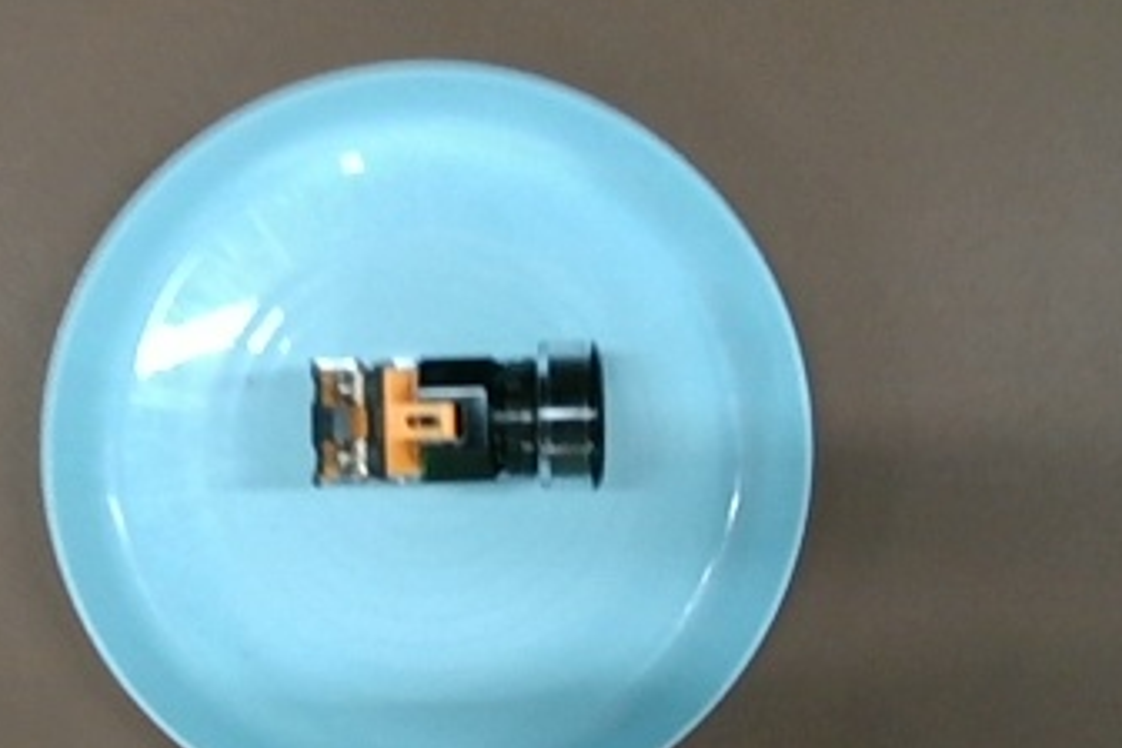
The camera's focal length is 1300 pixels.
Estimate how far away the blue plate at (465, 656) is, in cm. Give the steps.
Physical size ≈ 18.7 cm
Edge pixels: (45, 449), (809, 449)
Size in pixels = 809 - 45 = 764 px
Depth = focal length * physical size / size in pixels = 1300 * 18.7 / 764 = 31.8 cm
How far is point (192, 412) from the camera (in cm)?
32.4
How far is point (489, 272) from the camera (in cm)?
32.5
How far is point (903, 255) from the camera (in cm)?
33.4
